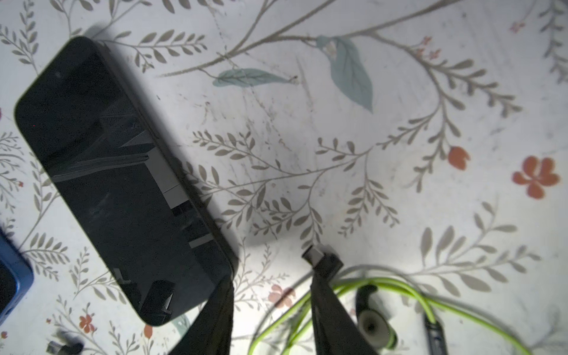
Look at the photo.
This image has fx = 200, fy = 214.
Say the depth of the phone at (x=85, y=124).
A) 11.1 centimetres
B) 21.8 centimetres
A

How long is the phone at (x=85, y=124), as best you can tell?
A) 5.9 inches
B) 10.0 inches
A

